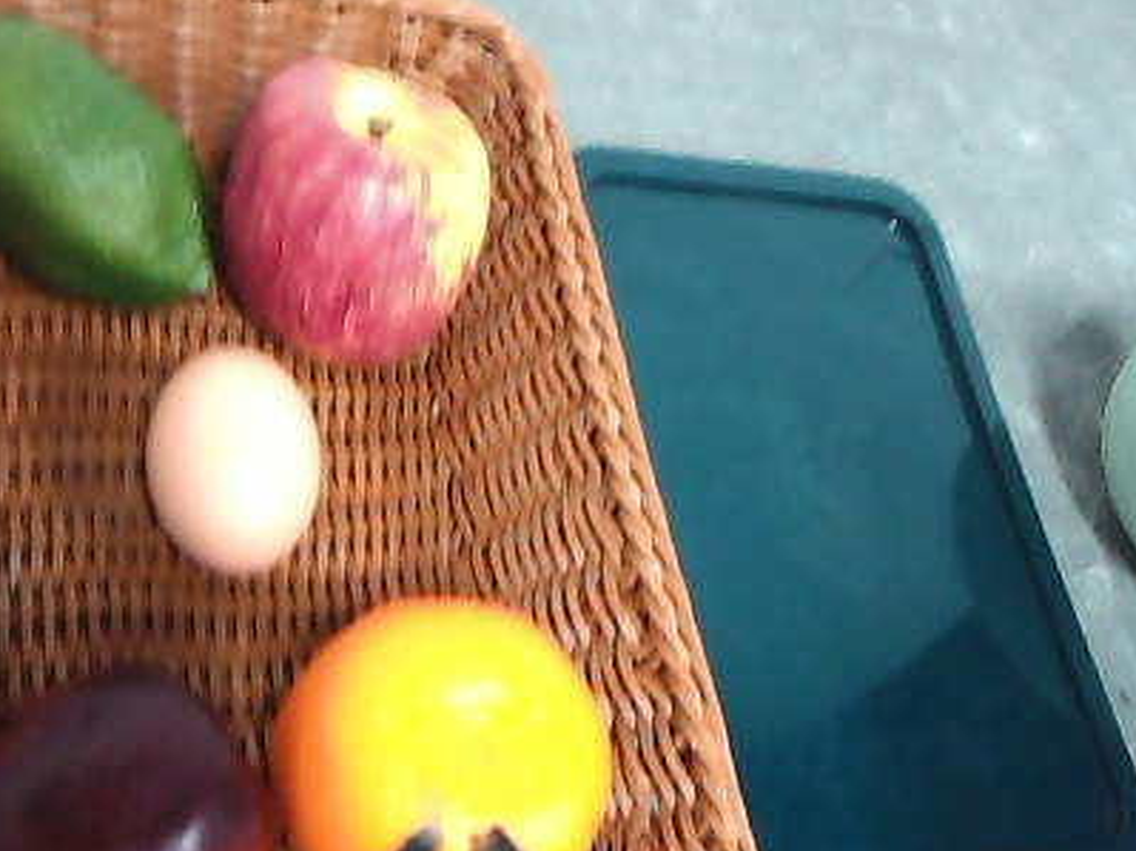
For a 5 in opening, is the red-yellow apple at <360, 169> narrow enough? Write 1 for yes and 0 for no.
1
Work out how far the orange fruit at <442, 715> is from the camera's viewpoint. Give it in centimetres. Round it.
27 cm
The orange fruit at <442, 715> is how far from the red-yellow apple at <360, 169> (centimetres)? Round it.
14 cm
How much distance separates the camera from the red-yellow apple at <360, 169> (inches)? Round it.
13 in
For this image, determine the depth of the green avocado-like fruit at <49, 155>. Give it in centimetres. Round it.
31 cm
